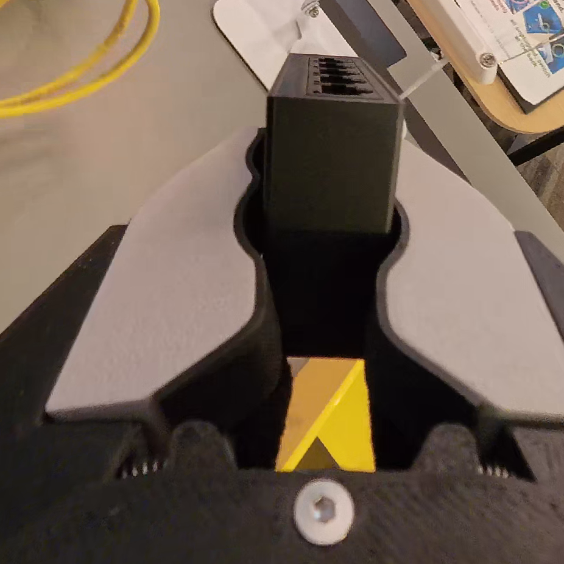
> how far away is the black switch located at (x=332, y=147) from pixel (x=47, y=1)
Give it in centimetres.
37.4 centimetres
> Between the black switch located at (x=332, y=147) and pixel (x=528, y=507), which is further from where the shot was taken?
The black switch located at (x=332, y=147)
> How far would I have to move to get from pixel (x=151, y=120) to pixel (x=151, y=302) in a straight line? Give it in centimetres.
32.6 centimetres
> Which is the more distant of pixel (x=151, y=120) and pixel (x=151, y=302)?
Pixel (x=151, y=120)
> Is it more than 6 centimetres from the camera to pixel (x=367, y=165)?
Yes
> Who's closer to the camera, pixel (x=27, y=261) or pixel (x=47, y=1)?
Pixel (x=27, y=261)
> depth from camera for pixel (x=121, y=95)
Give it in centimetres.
36.1 centimetres
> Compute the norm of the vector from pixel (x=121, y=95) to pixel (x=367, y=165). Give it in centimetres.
33.3 centimetres
